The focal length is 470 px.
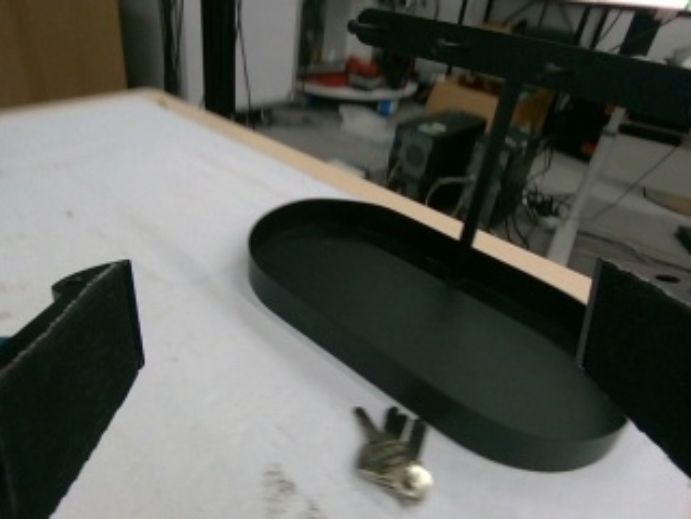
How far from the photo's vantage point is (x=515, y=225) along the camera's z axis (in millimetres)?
2021

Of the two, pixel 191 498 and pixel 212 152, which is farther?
pixel 212 152

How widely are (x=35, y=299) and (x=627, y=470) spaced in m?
0.397

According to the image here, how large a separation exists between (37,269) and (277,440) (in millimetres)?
242

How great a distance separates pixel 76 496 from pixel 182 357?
9.9 centimetres

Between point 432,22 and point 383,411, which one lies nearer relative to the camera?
point 383,411

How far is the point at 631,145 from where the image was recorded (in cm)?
164.7

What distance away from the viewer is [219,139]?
610 millimetres

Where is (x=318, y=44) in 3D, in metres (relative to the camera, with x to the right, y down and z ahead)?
(-0.165, -1.288, 2.799)

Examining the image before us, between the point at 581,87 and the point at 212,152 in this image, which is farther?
the point at 212,152

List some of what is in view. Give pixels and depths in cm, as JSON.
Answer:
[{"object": "keys", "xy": [391, 453], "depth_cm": 25.4}]

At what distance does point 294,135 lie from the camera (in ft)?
8.047

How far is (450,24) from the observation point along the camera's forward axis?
30.8 cm

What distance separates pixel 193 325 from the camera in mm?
324

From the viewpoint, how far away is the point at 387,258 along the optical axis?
1.388 ft

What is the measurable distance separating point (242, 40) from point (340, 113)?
2.419 ft

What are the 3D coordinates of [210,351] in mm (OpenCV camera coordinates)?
(-90, 61, 307)

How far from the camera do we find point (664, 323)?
78mm
